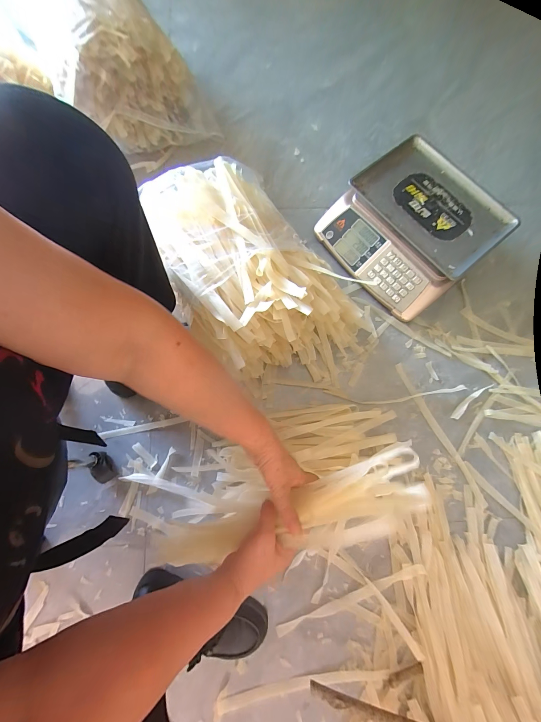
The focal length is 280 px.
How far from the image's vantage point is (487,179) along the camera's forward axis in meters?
0.827

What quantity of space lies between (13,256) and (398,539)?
73.0cm

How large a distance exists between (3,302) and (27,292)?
0.045 ft

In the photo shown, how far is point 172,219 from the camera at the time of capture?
1.657ft

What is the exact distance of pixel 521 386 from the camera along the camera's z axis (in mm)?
645

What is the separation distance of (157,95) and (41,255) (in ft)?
2.675

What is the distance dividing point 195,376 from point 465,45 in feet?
4.376

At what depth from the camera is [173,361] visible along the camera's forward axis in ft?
0.903

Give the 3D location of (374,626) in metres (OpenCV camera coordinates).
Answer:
(0.201, 0.512, 0.534)

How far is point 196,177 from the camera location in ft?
1.674

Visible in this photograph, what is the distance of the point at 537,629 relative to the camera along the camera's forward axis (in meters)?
0.509

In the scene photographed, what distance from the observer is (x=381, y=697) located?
50.1 cm

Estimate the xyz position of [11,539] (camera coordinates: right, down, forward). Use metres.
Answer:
(-0.162, 0.112, 0.173)

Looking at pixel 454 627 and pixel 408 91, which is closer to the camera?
pixel 454 627

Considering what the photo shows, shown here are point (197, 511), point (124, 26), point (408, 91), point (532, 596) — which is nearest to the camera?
point (197, 511)

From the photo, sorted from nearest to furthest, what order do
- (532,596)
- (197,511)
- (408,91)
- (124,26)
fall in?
(197,511) < (532,596) < (124,26) < (408,91)

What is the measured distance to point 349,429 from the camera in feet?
1.967

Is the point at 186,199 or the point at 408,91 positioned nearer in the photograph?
the point at 186,199

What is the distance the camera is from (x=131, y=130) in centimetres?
72.1

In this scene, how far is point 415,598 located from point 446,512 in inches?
6.88

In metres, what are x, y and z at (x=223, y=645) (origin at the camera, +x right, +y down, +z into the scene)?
(-0.082, 0.491, 0.477)

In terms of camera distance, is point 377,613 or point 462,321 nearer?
point 377,613

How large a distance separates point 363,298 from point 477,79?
2.789 ft
